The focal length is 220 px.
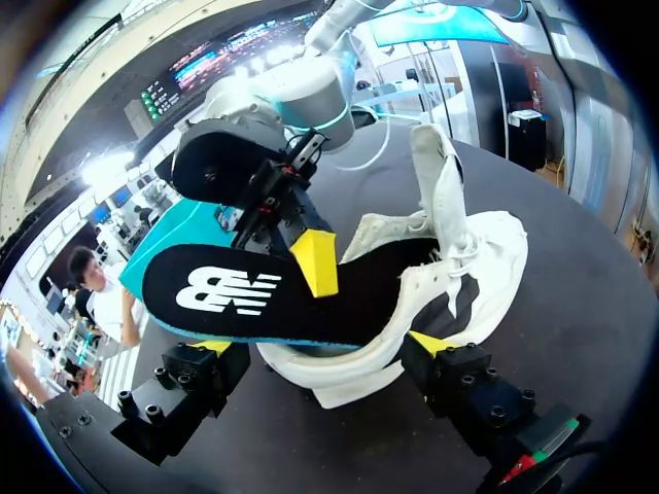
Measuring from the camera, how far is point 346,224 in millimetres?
373

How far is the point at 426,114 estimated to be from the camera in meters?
1.70

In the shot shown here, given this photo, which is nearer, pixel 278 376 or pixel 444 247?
pixel 444 247

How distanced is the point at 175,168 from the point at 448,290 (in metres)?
0.21

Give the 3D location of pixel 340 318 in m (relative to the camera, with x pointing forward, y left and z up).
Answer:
(0.131, -0.008, -0.041)

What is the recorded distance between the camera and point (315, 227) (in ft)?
0.44

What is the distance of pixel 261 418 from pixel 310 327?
0.16m

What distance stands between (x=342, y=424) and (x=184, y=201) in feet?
2.50

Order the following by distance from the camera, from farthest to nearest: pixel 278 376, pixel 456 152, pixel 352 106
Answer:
pixel 352 106, pixel 456 152, pixel 278 376

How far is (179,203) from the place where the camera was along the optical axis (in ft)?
2.03

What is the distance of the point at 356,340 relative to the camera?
13.0 centimetres

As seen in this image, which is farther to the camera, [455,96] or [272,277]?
[455,96]

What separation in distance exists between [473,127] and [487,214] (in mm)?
1935

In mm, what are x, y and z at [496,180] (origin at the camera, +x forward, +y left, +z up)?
(302, -319, 135)

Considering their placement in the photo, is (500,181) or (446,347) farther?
(500,181)

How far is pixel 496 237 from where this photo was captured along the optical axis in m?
0.15

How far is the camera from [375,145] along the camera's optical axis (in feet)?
2.06

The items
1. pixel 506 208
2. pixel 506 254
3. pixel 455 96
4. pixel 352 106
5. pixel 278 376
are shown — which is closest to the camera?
pixel 506 254

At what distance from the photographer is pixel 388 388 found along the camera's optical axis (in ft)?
0.55

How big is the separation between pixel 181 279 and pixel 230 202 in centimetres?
9.8

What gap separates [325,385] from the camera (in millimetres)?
140

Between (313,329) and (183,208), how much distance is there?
2.428 feet

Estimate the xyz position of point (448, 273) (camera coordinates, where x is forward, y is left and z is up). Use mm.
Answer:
(125, -78, -14)
